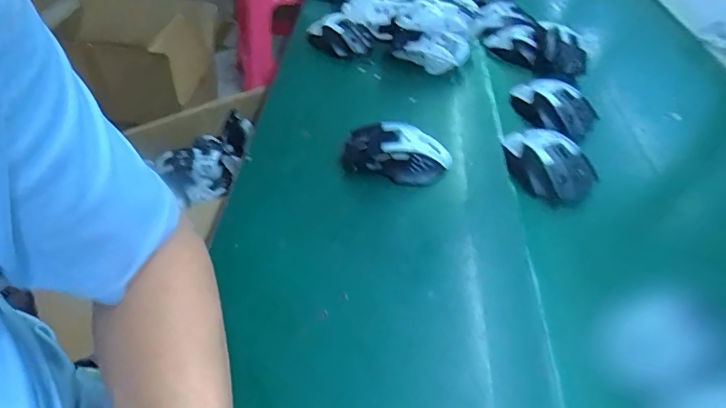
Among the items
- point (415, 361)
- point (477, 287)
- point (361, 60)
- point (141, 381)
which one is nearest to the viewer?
point (141, 381)

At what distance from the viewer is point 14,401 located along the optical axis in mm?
303

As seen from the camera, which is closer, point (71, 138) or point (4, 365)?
point (71, 138)

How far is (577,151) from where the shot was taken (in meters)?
0.517

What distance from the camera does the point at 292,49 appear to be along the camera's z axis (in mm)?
742

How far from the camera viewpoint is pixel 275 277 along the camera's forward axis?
0.416m

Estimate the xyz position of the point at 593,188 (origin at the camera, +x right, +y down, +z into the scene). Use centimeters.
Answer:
(24.4, -1.7, 49.1)

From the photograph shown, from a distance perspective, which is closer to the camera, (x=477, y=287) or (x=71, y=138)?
(x=71, y=138)

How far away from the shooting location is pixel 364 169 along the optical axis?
504mm

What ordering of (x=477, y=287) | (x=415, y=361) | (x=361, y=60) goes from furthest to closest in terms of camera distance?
(x=361, y=60), (x=477, y=287), (x=415, y=361)

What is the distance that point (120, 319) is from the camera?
30.8 cm

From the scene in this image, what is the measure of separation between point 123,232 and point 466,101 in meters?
0.488

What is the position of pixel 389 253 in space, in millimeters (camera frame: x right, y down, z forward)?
(25, 46, 435)

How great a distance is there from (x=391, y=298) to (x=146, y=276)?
0.636 feet

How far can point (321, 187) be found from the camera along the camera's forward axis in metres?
0.484

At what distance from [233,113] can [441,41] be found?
546mm

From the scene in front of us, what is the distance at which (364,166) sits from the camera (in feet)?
1.650

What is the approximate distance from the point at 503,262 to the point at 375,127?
8.15 inches

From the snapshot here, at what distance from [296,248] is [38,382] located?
21.6cm

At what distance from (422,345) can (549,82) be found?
1.384 ft

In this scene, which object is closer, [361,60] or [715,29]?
[361,60]

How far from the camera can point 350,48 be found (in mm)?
697

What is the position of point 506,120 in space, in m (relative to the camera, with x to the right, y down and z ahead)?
(0.192, -0.112, 0.623)
